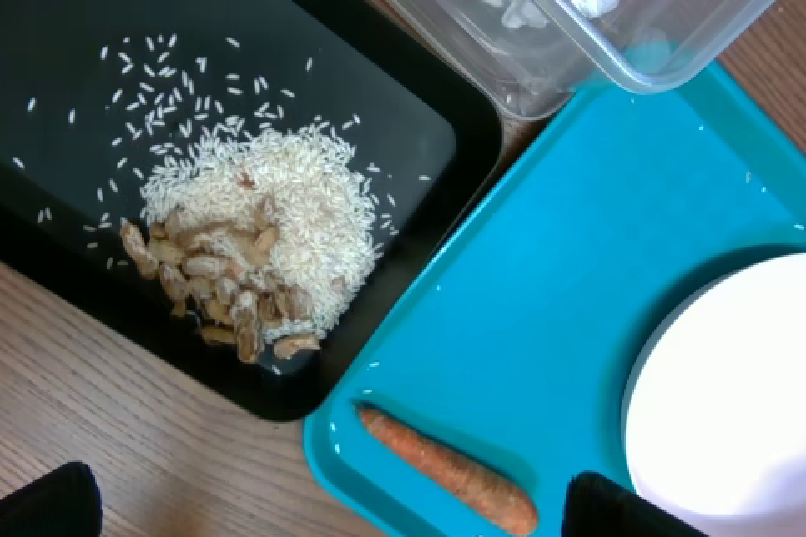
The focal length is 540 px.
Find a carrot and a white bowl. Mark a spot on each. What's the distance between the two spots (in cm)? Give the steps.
Carrot: pixel (478, 486), depth ≈ 30.5 cm
White bowl: pixel (745, 392), depth ≈ 32.6 cm
Difference across the image ≈ 17.5 cm
Depth difference = 32.6 - 30.5 = 2.1 cm
Straight-line distance = sqrt(difference across the image^2 + depth difference^2) = sqrt(17.5^2 + 2.1^2) = 17.6 cm
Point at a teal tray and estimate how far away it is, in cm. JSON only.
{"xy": [659, 192], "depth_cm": 29.6}
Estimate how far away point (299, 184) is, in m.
0.276
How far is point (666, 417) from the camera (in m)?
0.323
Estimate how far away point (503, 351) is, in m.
0.311
